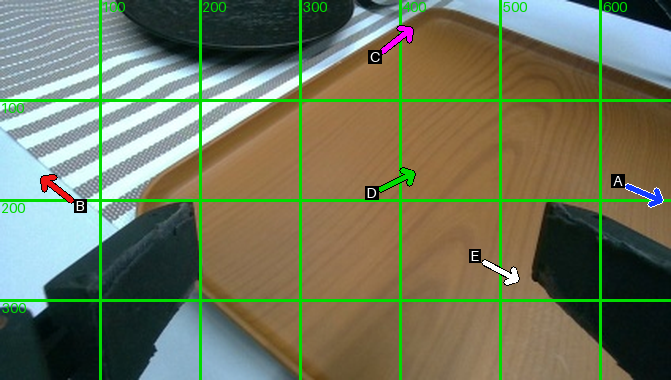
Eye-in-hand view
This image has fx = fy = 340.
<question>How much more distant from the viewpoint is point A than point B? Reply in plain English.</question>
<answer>Roughly 3.8 centimeters farther from the camera.</answer>
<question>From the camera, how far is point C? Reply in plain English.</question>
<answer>Approximately 34.4 centimeters.</answer>
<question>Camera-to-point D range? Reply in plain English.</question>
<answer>The depth is 21.6 centimeters.</answer>
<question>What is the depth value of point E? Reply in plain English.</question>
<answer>Looks like 17.4 centimeters.</answer>
